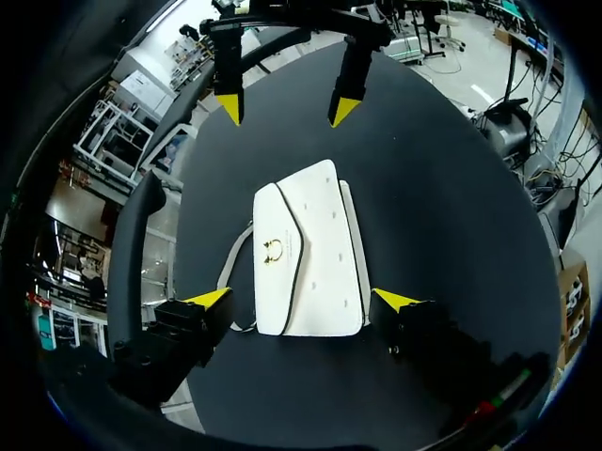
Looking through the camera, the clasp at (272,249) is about 23 centimeters away.
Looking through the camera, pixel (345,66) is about 12 centimeters away.
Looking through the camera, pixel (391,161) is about 26 centimeters away.
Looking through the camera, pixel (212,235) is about 38 centimeters away.
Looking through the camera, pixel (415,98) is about 28 centimeters away.
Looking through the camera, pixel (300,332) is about 18 centimeters away.
